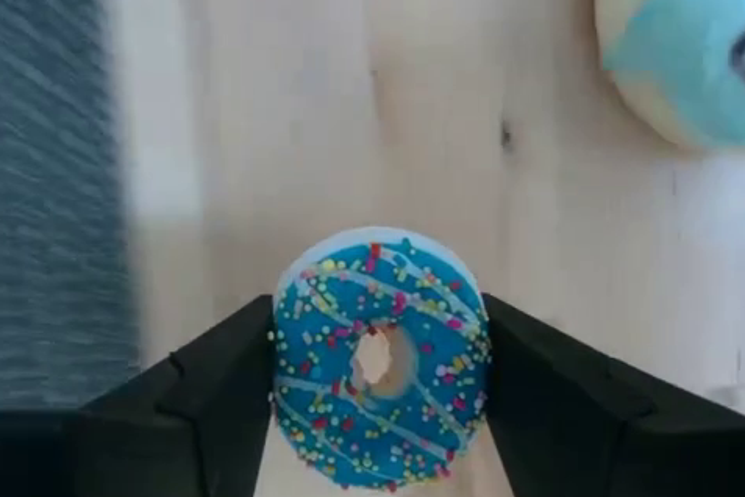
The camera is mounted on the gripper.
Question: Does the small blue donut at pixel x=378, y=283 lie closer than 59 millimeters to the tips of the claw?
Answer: Yes.

